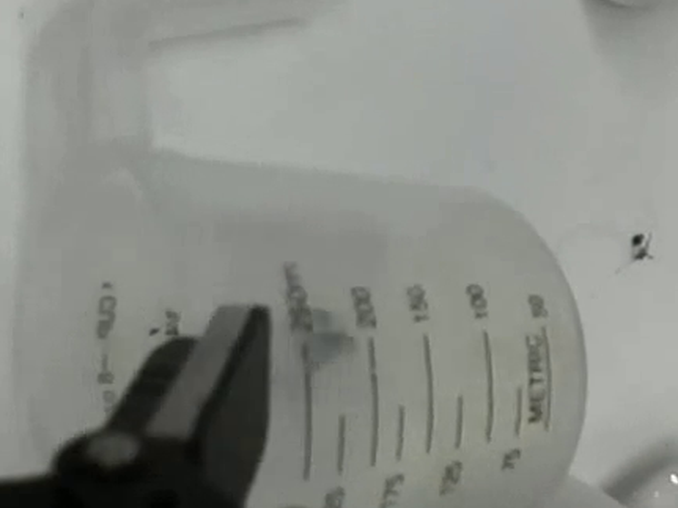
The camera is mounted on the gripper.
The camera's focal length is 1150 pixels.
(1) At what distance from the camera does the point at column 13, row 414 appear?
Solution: Estimated at 22.5 cm.
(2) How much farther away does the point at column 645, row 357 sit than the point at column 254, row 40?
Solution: It's 8.3 cm farther away.
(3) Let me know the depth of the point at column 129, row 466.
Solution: That's 11.5 cm.
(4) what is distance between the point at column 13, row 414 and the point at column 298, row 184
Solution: Looks like 7.5 cm.
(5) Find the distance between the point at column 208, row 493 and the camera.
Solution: Somewhere near 11.3 cm.
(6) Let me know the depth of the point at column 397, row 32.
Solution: About 25.4 cm.
